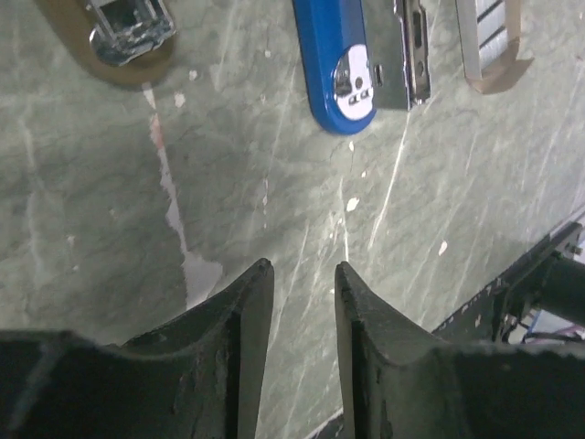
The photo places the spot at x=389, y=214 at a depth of 21 centimetres.
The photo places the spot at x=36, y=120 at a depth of 10 centimetres.
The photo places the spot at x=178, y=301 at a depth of 15 centimetres.
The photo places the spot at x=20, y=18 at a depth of 10 centimetres.
